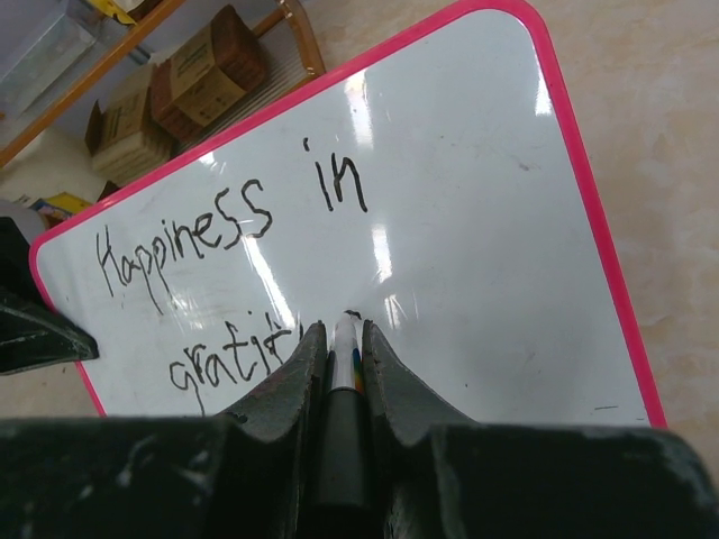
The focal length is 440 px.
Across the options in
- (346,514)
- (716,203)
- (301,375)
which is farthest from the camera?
(716,203)

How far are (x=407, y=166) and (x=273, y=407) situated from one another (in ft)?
0.46

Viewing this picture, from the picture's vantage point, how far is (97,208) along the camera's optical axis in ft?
0.90

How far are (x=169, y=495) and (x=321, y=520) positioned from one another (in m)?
0.04

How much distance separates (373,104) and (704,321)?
22.4 centimetres

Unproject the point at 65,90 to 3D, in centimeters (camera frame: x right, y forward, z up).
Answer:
(-34.4, 51.0, 21.5)

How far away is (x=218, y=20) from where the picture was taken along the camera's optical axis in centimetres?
53.4

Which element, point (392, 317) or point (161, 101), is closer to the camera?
point (392, 317)

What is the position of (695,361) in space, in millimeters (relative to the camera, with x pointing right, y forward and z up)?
(189, 245, -49)

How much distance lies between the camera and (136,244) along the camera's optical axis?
0.27 m

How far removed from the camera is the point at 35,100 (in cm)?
54.0

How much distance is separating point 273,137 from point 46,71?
48.1 cm

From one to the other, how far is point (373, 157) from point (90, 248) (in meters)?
0.20

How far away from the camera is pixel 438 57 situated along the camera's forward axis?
7.03 inches

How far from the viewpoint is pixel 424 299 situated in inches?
8.12

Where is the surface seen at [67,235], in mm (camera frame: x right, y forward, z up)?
(-193, 289, 25)

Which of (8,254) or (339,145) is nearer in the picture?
(339,145)

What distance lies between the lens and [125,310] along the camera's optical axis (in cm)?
28.7

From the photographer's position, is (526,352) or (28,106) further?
(28,106)

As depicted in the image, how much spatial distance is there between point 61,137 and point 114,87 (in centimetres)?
13.7

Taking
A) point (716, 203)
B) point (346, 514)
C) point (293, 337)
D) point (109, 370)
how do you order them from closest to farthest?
1. point (346, 514)
2. point (293, 337)
3. point (716, 203)
4. point (109, 370)

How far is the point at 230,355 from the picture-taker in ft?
0.86

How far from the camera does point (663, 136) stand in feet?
0.97
